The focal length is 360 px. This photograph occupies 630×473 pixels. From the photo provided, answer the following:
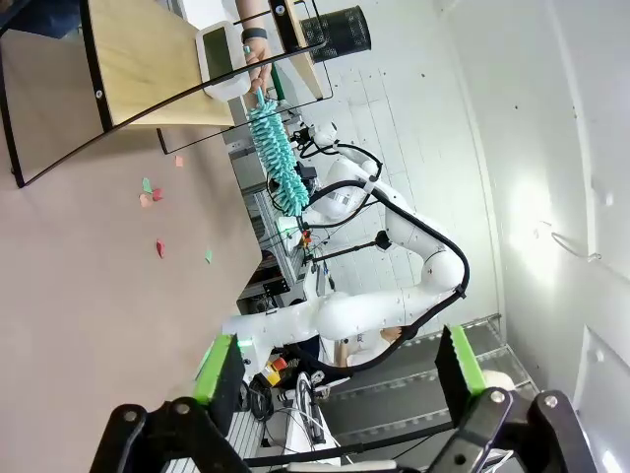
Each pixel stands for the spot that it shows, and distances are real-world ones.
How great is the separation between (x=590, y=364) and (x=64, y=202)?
119.55 inches

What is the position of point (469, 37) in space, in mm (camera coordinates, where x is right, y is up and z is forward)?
(1392, 1869, 2678)

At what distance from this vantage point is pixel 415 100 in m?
3.38

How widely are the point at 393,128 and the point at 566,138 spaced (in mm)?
1932

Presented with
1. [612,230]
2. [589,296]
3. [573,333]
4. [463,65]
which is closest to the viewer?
[612,230]

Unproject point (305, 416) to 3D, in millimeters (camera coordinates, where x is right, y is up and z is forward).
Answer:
(-41, -634, 1200)

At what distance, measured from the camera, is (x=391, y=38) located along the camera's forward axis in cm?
320.3

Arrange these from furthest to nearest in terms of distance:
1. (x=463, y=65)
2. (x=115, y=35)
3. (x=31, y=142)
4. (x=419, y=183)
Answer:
(x=419, y=183)
(x=463, y=65)
(x=31, y=142)
(x=115, y=35)

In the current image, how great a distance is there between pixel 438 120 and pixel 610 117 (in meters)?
2.18

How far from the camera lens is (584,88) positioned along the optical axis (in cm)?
147.3

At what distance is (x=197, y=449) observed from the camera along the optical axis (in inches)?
3.14

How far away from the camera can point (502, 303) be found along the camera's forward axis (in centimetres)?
384.5

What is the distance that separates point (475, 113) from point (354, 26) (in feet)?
10.76

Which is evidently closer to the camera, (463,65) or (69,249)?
(69,249)

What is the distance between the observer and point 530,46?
183.9cm

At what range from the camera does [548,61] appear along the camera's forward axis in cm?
170.2

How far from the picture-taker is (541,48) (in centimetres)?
171.7

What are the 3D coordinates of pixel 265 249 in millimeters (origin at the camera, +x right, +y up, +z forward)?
(-308, -43, 2122)

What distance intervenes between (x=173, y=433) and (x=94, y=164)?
1.614 ft

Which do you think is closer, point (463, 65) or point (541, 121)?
point (541, 121)

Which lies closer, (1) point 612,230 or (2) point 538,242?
(1) point 612,230

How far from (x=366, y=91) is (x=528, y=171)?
1.79 meters

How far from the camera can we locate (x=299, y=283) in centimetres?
222.3
